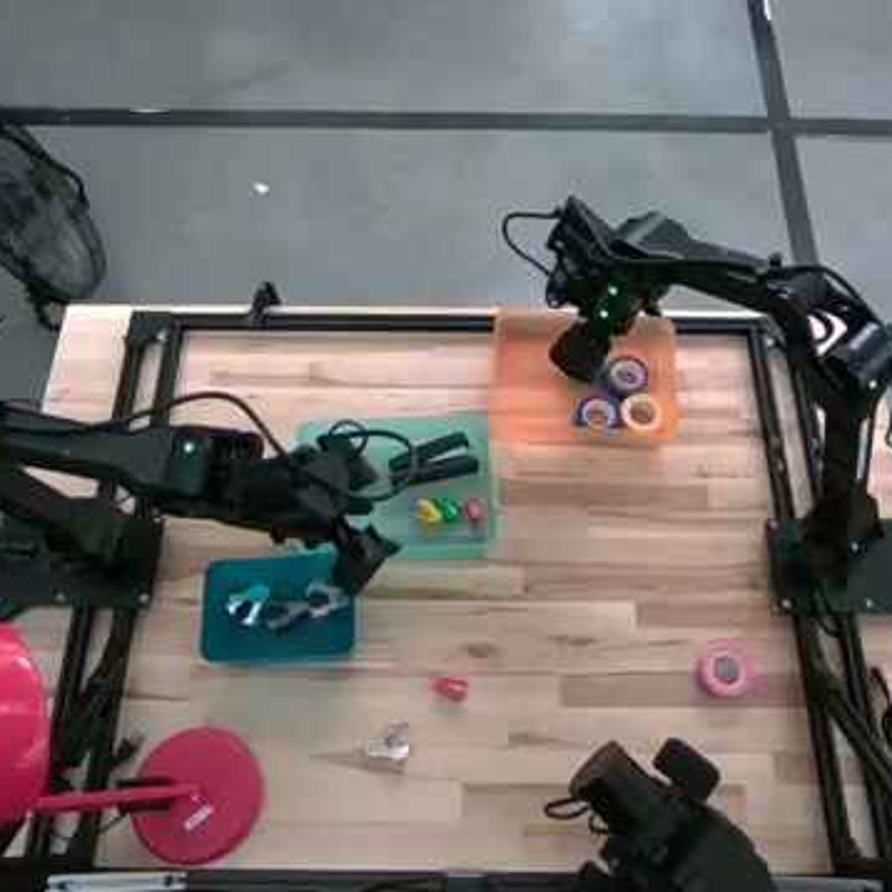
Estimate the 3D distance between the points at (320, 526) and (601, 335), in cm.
46.2
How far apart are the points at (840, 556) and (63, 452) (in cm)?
82.4
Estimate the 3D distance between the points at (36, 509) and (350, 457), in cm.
34.4
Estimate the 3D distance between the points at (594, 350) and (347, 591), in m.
0.455
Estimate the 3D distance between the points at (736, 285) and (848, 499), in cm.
27.8
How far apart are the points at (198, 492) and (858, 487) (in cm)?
68.7
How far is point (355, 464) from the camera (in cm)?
76.9
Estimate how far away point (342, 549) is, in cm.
77.3
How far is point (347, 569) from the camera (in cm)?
76.2
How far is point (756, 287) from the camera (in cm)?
76.1
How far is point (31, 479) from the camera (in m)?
0.822
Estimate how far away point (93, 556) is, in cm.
89.8
